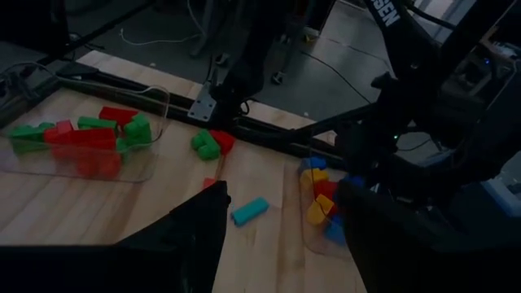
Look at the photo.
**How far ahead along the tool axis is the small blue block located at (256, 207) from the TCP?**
32.5 centimeters.

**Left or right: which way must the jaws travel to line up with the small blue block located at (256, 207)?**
Left, I think.

